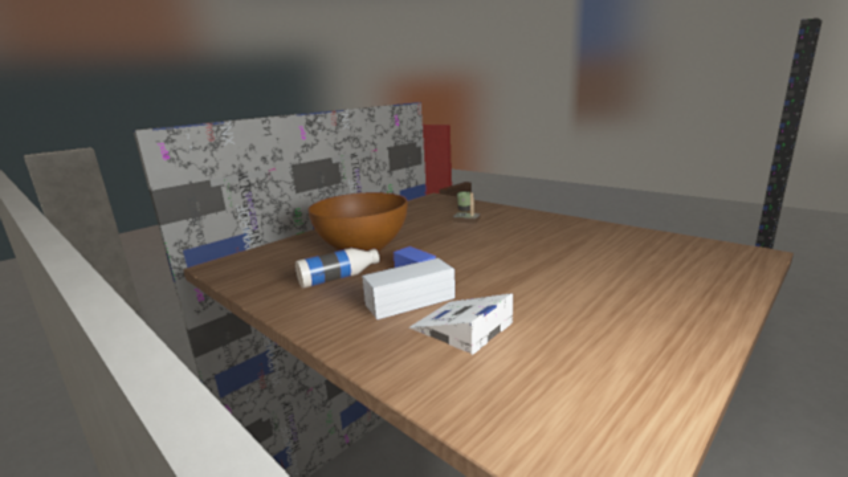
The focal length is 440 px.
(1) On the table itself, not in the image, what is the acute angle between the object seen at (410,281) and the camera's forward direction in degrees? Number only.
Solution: 66
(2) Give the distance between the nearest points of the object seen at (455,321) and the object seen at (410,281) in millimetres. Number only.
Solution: 8
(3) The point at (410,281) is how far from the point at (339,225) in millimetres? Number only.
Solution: 271
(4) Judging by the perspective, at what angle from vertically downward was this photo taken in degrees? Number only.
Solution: 71
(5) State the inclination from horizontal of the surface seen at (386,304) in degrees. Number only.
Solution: 90
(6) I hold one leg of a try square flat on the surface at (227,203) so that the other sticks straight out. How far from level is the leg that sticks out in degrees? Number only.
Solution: 0
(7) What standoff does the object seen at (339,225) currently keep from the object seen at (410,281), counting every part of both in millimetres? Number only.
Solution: 181
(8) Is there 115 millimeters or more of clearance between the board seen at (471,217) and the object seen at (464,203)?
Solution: no
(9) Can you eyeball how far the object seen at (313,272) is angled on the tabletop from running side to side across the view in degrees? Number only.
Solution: 29
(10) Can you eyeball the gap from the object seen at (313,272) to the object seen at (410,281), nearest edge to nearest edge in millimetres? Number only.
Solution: 123
